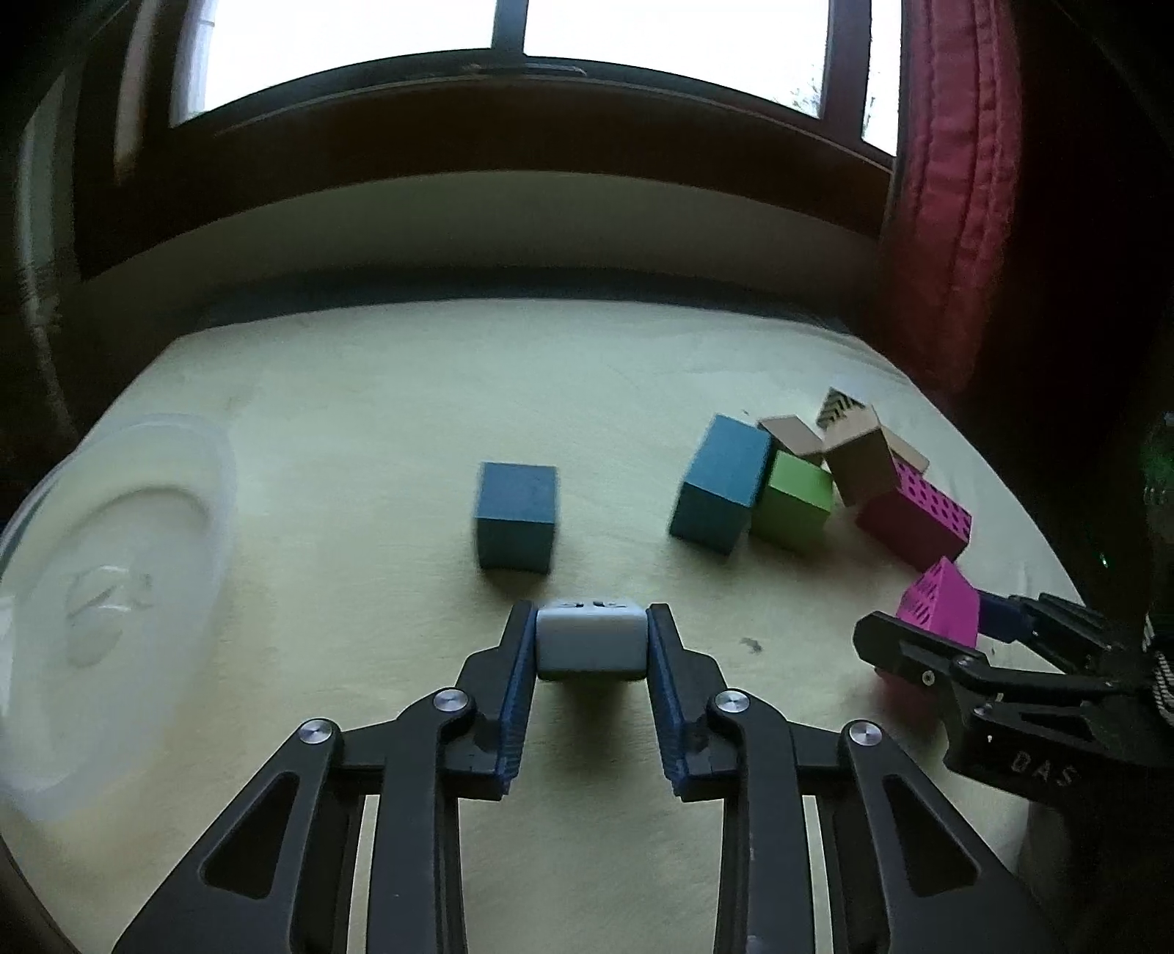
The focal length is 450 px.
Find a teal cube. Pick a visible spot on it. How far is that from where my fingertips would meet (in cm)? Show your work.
Where the fingertips would meet: at (587, 614), depth ~ 13.1 cm
Teal cube: at (516, 525), depth ~ 15.3 cm
Ahead = object depth - fingertip depth = 15.3 - 13.1 = 2.2 cm
Right of the fingertips ~ -2.4 cm
Down from the fingertips ~ -2.5 cm
Total distance = sqrt(ahead**2 + right**2 + down**2) = sqrt(2.2**2 + (-2.4)**2 + (-2.5)**2) = 4.1 cm
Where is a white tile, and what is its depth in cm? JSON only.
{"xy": [591, 644], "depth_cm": 10.9}
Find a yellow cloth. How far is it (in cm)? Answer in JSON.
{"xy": [412, 412], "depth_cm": 24.5}
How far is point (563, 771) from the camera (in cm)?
11.8
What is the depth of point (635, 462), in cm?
23.2
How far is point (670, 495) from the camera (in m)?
0.217
